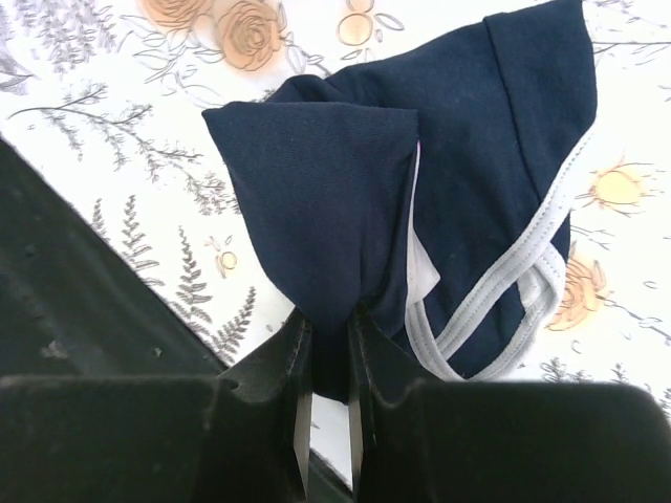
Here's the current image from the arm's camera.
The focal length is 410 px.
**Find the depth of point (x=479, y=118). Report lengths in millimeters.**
It's about 124 millimeters away.

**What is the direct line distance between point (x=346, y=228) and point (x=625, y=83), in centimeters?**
Best guess: 9.6 centimeters.

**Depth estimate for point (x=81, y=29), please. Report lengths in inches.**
7.2 inches from the camera.

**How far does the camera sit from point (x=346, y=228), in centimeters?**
Its depth is about 12.0 centimeters.

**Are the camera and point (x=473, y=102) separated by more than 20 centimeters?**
No.

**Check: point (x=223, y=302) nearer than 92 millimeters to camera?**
No.

